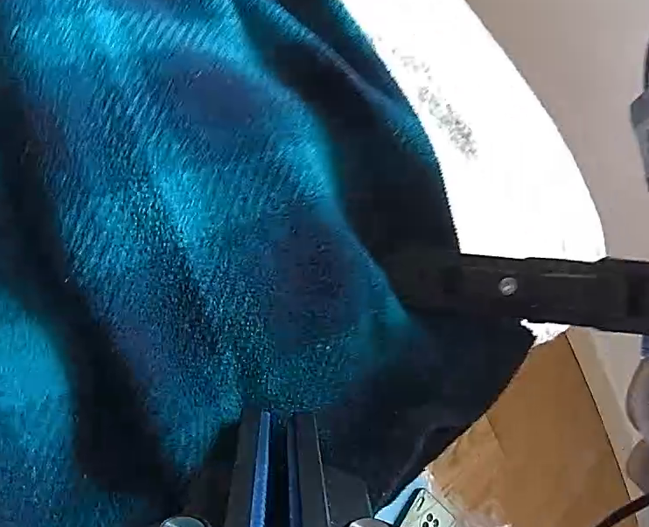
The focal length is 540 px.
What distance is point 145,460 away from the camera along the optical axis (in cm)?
11.2

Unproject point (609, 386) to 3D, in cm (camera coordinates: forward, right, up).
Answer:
(103.1, 62.5, -25.5)

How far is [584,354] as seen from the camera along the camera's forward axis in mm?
1054

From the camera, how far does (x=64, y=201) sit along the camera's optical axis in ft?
0.387

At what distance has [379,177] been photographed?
0.169m

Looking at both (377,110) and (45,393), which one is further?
(377,110)

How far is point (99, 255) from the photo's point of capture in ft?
0.393

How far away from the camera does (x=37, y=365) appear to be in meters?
0.110

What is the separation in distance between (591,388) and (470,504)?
1.639 feet

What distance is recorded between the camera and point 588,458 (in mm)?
1004

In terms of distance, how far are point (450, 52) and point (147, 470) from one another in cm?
35.2

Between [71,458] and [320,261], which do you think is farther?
[320,261]

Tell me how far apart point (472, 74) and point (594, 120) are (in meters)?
0.672

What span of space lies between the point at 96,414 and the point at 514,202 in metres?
0.284

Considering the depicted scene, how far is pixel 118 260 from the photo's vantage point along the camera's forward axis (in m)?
0.122

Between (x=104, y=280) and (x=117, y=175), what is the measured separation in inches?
1.07

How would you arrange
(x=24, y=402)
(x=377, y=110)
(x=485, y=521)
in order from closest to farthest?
(x=24, y=402)
(x=377, y=110)
(x=485, y=521)

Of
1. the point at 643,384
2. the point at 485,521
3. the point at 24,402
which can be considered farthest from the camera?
the point at 485,521

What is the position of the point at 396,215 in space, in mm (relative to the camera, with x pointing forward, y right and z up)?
(169, 23, 15)

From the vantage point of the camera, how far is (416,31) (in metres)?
0.347

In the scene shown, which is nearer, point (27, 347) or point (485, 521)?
point (27, 347)

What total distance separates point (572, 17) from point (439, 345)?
958 mm

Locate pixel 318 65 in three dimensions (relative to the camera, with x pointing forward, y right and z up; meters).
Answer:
(0.168, -0.001, 0.065)
